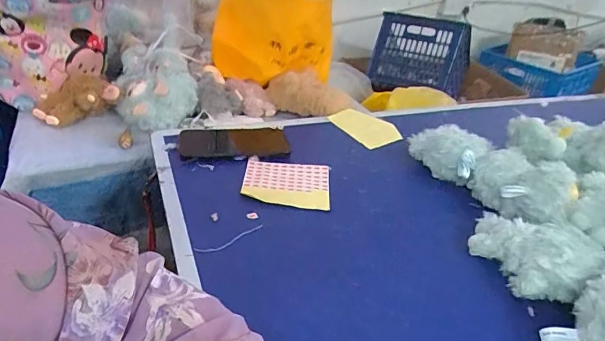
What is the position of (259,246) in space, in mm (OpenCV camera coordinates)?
(-50, 89, 486)

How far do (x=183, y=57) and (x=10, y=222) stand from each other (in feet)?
1.879

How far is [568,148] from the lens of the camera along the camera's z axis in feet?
1.930

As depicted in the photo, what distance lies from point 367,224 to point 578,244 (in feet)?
0.756

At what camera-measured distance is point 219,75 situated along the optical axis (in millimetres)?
795

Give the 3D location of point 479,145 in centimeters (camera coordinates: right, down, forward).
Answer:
(26.7, -3.8, 62.5)

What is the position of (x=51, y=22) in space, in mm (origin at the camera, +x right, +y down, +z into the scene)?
(-399, -235, 660)

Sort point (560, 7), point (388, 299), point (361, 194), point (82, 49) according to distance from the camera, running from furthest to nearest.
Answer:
1. point (560, 7)
2. point (82, 49)
3. point (361, 194)
4. point (388, 299)

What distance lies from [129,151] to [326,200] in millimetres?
325

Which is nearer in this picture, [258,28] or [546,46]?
[258,28]

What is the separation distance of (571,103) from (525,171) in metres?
0.581

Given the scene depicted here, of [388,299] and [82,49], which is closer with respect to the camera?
[388,299]

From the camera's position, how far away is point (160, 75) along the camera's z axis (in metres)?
0.718

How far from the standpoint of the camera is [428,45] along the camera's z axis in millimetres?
1694

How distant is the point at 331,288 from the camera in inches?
17.43

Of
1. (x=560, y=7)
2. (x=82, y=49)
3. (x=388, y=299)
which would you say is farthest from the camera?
(x=560, y=7)

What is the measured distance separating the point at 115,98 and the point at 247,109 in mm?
226

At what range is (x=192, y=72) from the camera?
0.755 m

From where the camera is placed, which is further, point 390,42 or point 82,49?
point 390,42

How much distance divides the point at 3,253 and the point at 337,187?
1.408 ft

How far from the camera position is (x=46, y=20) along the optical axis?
0.652 m

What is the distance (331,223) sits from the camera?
530 mm

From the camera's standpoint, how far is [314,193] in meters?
0.563
